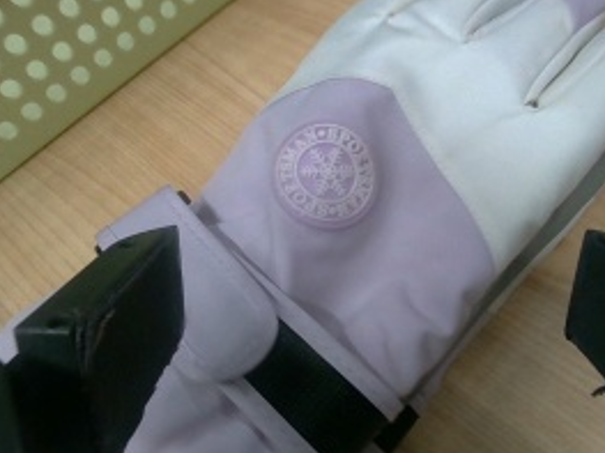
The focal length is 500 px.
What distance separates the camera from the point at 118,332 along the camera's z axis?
0.241 feet

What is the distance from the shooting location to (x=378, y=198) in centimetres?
13.1

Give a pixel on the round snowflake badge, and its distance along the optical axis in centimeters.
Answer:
(327,173), 12.9 centimeters

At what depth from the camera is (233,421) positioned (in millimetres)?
134

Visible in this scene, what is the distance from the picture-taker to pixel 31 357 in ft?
0.213

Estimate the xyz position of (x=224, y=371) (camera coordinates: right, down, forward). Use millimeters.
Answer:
(-18, 34, 116)

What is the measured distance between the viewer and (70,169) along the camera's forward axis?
25.9 centimetres

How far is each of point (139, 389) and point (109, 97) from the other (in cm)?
23.8

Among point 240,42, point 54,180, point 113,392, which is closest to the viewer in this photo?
point 113,392

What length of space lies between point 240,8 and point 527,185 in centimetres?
23.1

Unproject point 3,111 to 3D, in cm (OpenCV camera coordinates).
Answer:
(-14.1, -5.4, 24.2)

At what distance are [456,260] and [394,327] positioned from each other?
23 mm

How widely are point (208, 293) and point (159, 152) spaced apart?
0.487 ft

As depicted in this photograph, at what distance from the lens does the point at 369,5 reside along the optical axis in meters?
0.169

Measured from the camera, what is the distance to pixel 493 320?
0.178 m

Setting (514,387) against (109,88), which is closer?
(514,387)

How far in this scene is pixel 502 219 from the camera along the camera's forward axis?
125 mm

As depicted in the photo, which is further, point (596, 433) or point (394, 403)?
point (596, 433)
